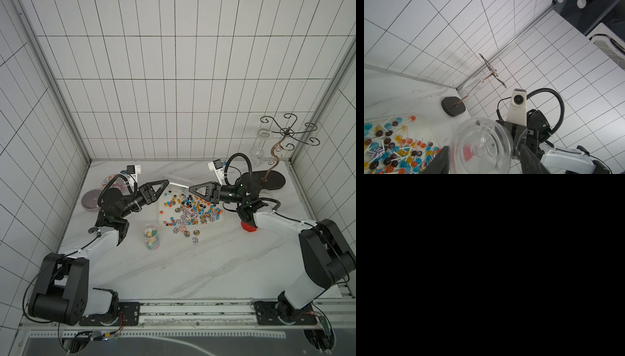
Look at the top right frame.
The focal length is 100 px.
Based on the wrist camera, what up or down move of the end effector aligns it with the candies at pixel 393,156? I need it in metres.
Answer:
down 0.161
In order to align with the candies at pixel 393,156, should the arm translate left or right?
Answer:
left
